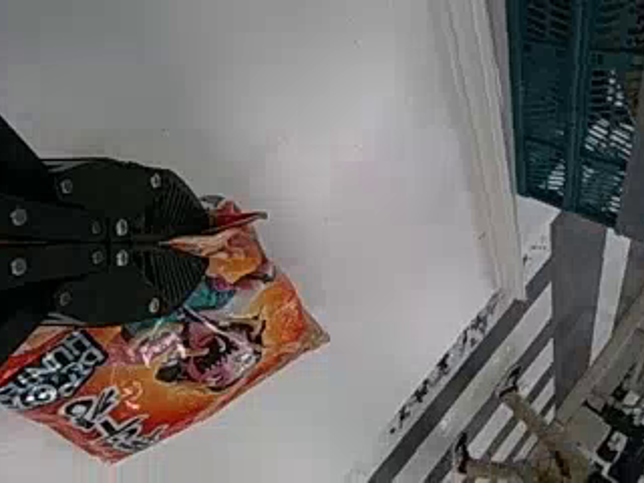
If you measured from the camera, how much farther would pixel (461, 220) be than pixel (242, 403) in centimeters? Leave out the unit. 10.7
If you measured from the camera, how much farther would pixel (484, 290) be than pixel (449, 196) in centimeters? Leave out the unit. 15.0
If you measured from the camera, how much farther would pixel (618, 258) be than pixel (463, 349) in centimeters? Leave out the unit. 155.8
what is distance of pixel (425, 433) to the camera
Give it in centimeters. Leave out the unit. 281.1
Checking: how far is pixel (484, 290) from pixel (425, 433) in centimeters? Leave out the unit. 253.9
